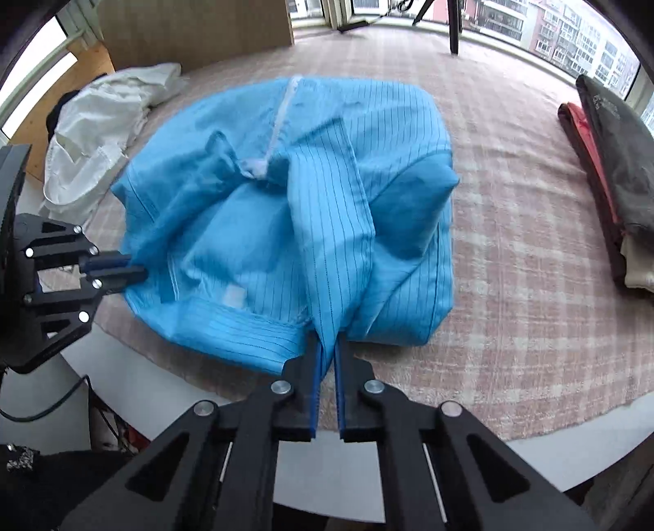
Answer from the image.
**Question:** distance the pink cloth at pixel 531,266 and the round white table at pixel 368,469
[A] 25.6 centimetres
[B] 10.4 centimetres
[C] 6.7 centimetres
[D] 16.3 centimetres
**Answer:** A

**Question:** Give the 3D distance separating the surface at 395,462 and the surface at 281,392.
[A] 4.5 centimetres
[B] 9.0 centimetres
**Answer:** A

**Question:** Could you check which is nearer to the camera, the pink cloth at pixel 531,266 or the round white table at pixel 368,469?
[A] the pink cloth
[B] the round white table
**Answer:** B

